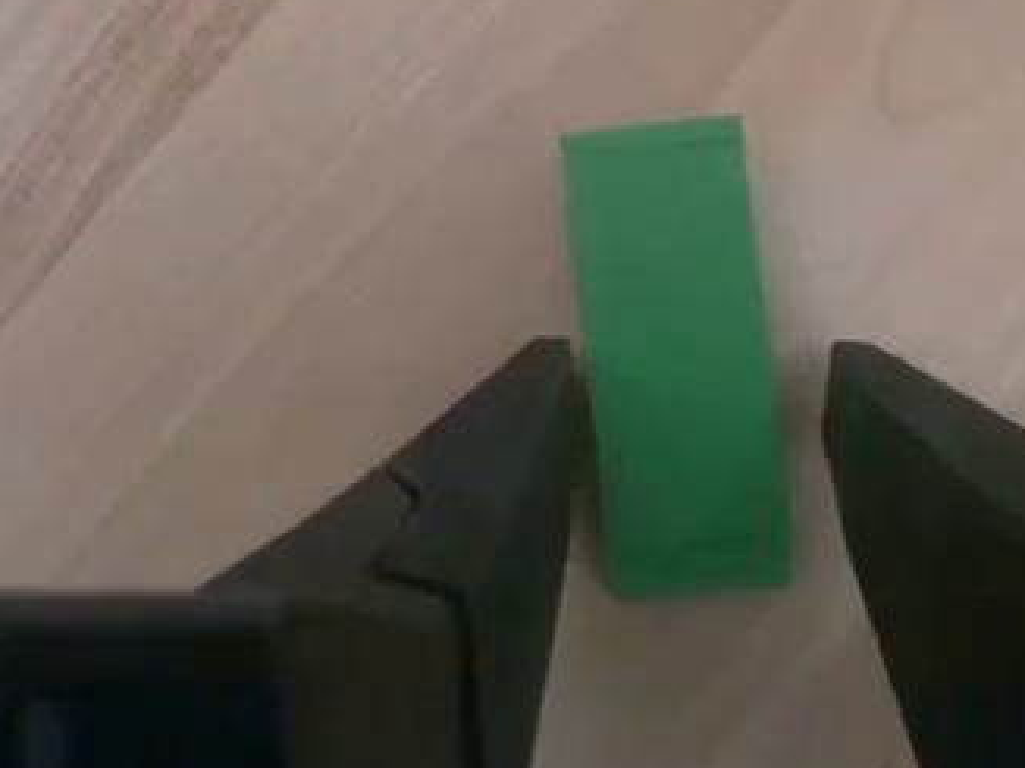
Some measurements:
3 cm: is the green block wider than that?

Nope.

From where this photo was taken, how far away is the green block in centimetres?

8.6

I'd like the real length of the green block, please. [centimetres]

3.9

